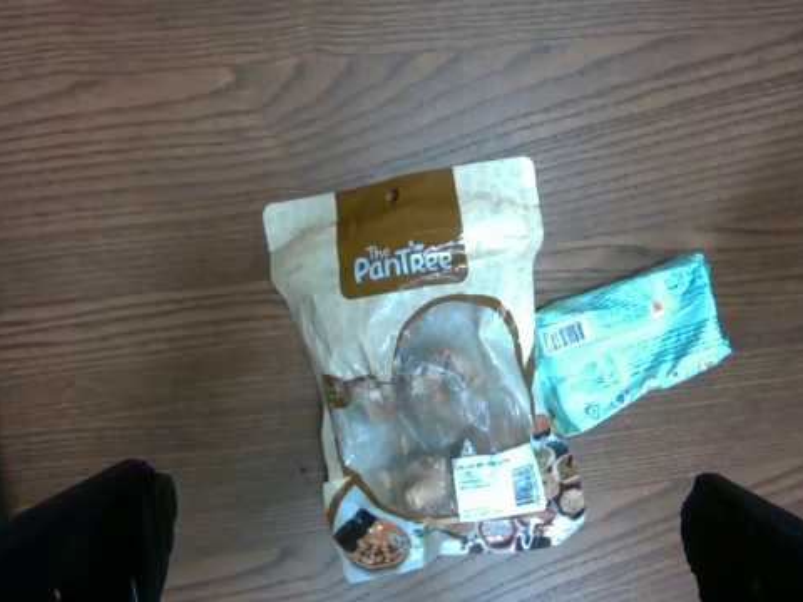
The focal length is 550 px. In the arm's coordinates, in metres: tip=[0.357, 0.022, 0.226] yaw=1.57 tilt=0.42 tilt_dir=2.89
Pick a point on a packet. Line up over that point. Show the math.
Packet: pixel (402, 253)
Spot straight below the gripper: (382, 346)
Offset right in the image ~ 0.011 m
Offset up in the image ~ 0.050 m
Image right, in the arm's axes = (cos(yaw), sin(yaw)) = (cos(1.57), sin(1.57)) = (0.001, 1.000)
Image up, in the arm's axes = (-sin(yaw), cos(yaw)) = (-1.000, 0.001)
Move = offset right * image right + offset up * image up = 0.011 * (0.001, 1.000) + 0.050 * (-1.000, 0.001) = (-0.050, 0.011) m
Goal = tip + move = (0.357, 0.022) + (-0.050, 0.011) = (0.307, 0.033) m
Length of the move = sqrt((-0.050)**2 + 0.011**2) = 0.051 m
Lined up already (within 0.02 m)? 0.051 >= 0.02, so no
